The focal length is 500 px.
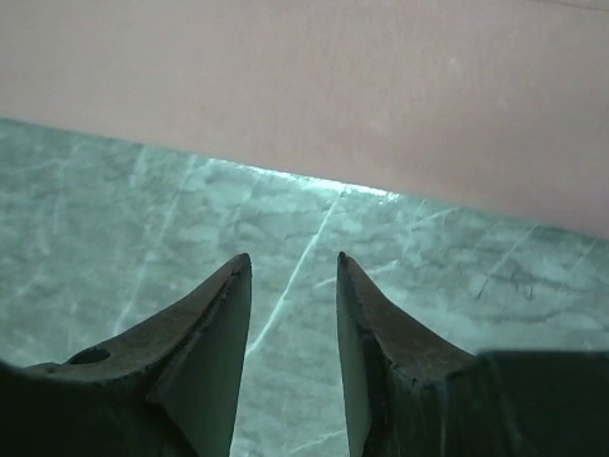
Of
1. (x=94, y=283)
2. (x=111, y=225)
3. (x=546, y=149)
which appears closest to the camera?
(x=546, y=149)

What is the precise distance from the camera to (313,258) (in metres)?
0.25

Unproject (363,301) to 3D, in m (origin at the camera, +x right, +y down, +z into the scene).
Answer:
(0.012, 0.015, 0.106)

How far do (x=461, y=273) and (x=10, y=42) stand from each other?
27.0 cm

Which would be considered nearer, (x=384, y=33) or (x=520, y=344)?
(x=384, y=33)

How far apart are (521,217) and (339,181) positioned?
7.9 centimetres

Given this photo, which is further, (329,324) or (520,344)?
(329,324)

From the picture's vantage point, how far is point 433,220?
0.705 ft

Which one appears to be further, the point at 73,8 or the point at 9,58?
the point at 9,58

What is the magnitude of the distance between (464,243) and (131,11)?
0.625ft

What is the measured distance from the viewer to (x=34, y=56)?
26.9 cm

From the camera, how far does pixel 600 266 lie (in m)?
0.19

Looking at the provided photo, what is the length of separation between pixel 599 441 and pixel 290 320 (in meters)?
0.24

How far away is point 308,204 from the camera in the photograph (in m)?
0.24

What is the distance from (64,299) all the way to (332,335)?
195mm

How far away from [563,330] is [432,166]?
0.09 metres

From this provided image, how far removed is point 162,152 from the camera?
0.26 m

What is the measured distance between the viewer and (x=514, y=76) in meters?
0.18

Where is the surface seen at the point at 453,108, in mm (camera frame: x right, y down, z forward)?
(60, -48, 196)

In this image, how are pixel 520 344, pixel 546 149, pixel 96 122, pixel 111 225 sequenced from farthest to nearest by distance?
1. pixel 111 225
2. pixel 96 122
3. pixel 520 344
4. pixel 546 149

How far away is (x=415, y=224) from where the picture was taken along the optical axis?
0.22m

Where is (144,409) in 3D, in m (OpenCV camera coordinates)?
(-0.020, 0.022, 0.062)

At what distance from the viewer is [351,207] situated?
0.750 ft
